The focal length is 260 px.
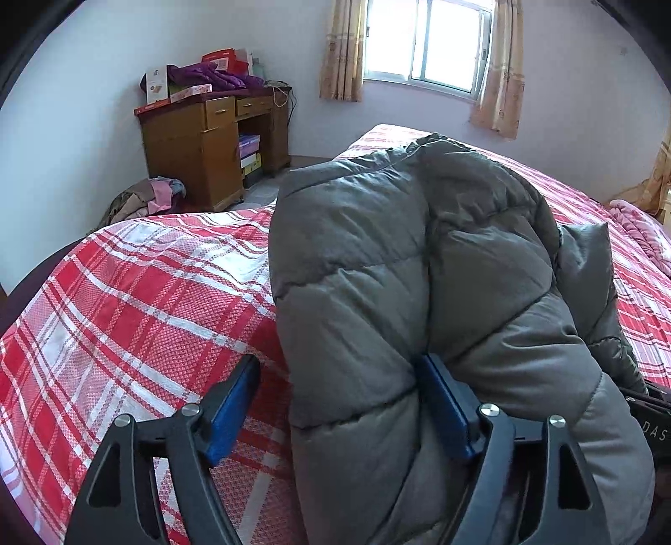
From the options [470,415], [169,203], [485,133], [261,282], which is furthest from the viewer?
[485,133]

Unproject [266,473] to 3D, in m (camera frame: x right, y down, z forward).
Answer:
(-0.031, 0.081, 0.090)

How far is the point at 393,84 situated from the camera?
1456 mm

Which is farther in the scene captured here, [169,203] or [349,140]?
[349,140]

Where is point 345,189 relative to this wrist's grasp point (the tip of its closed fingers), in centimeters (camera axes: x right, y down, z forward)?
(0.5, -9.0, 0.5)

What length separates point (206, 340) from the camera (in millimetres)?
136

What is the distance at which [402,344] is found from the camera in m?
0.12

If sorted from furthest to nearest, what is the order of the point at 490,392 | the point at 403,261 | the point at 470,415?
the point at 403,261
the point at 490,392
the point at 470,415

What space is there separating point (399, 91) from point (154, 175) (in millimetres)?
1796

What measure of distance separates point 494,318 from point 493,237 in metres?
0.05

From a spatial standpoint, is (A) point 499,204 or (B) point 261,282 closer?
(A) point 499,204

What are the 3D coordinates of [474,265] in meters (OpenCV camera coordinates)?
(0.075, -0.013, 0.127)

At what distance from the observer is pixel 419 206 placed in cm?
14.8

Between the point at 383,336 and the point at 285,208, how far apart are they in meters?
0.08

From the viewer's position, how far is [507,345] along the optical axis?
103 mm

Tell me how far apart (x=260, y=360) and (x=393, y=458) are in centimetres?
8.3

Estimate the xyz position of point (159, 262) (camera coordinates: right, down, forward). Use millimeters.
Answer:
(-150, -23, 181)

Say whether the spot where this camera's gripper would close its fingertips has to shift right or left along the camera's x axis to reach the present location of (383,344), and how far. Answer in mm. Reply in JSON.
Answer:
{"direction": "right", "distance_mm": 20}

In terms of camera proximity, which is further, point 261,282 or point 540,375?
point 261,282

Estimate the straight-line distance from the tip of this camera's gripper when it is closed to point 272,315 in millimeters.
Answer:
54

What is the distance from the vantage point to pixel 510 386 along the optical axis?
94 mm

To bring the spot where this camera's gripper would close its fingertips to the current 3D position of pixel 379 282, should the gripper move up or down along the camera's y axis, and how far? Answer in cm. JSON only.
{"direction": "up", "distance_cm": 3.8}

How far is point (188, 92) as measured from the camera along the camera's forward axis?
0.79m

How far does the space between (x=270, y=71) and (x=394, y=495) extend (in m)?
2.41

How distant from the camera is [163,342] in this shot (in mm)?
131

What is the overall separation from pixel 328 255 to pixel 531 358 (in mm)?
111

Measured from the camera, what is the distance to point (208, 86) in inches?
33.08
